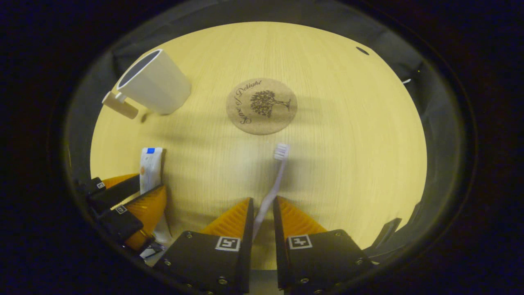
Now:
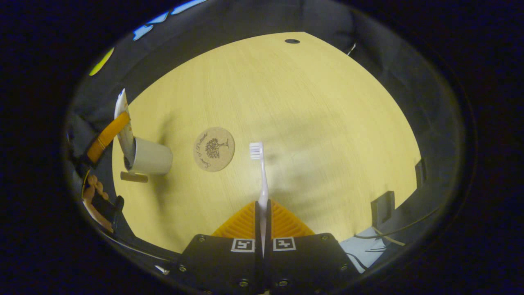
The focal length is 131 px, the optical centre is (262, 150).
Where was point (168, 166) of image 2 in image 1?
[175, 105]
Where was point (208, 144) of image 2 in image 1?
[257, 94]
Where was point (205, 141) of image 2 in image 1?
[254, 89]
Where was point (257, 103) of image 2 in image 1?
[331, 80]
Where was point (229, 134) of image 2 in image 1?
[293, 95]
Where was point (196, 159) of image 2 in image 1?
[229, 107]
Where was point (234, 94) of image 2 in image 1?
[306, 61]
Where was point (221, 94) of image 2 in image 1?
[290, 55]
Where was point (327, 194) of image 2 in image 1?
[366, 203]
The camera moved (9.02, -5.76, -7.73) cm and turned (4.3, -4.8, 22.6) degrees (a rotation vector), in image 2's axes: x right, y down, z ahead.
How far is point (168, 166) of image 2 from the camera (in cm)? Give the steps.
Match in image 1: (175, 105)
Lens distortion: too large to triangulate
Depth ≈ 26.2 cm
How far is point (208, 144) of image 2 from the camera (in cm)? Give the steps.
Match in image 1: (257, 94)
Lens distortion: too large to triangulate
Depth ≈ 26.3 cm
